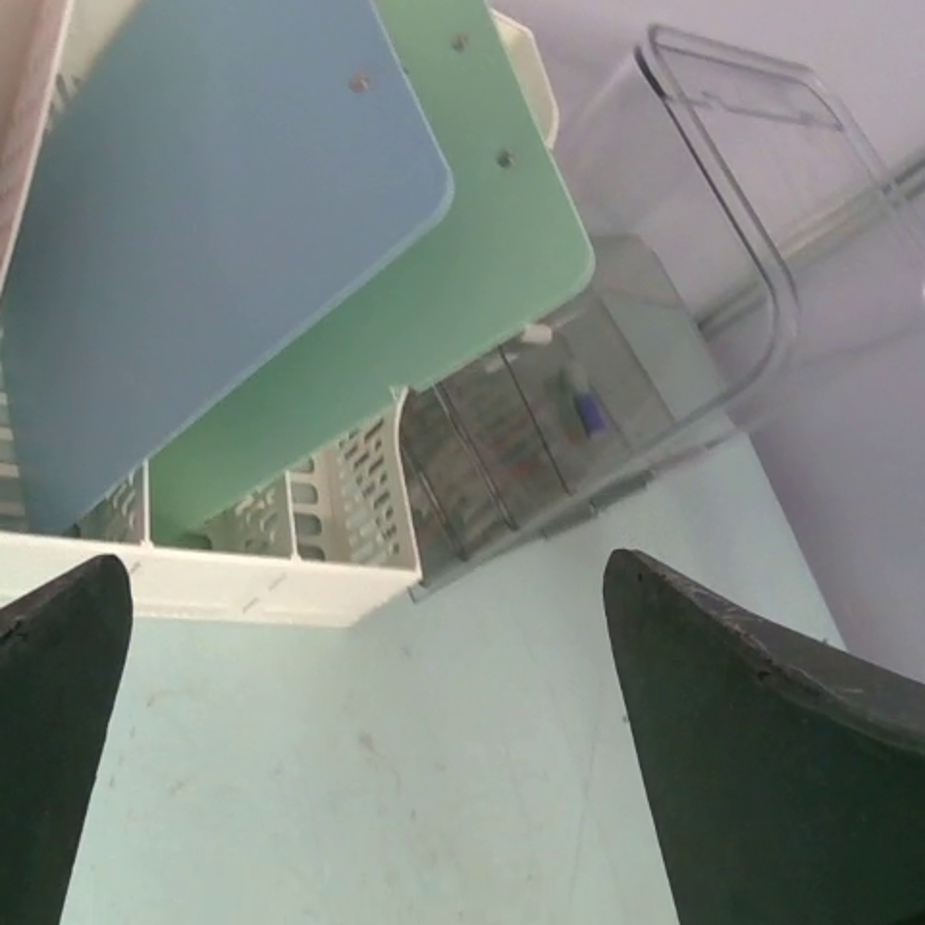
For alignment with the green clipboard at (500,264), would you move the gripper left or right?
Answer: right
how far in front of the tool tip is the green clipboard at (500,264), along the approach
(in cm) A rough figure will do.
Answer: 20 cm
